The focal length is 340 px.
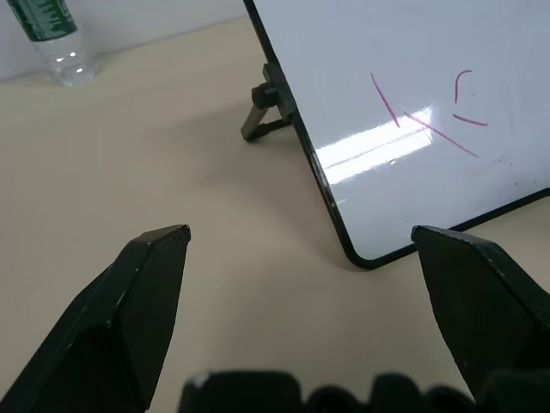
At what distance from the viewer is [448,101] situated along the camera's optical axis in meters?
0.207

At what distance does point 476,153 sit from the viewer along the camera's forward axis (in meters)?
0.204

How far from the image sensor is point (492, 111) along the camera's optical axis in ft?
0.689

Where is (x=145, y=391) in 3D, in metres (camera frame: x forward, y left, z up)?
(0.069, 0.027, -0.038)

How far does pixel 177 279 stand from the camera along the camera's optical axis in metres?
0.092

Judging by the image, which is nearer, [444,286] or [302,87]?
[444,286]

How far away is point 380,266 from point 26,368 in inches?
6.50

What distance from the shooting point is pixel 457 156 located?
202 millimetres

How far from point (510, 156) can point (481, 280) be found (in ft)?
0.573

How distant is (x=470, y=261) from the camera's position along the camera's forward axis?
0.076 meters

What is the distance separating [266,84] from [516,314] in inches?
6.52

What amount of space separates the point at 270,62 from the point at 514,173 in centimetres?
16.3

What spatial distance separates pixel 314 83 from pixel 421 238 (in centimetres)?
12.9

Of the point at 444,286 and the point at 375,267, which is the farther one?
the point at 375,267

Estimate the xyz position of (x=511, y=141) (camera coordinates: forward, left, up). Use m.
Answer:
(0.208, -0.147, 0.041)

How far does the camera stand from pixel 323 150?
0.635 feet

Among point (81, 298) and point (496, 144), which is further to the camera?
point (496, 144)

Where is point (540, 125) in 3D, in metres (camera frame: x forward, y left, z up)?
(0.213, -0.169, 0.053)

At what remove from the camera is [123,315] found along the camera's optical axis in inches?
2.43

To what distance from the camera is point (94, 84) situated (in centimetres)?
43.9

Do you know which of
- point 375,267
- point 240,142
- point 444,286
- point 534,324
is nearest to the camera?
point 534,324

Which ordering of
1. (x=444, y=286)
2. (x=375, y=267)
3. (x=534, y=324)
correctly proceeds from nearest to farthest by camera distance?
(x=534, y=324) < (x=444, y=286) < (x=375, y=267)

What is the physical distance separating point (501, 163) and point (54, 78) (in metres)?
0.509
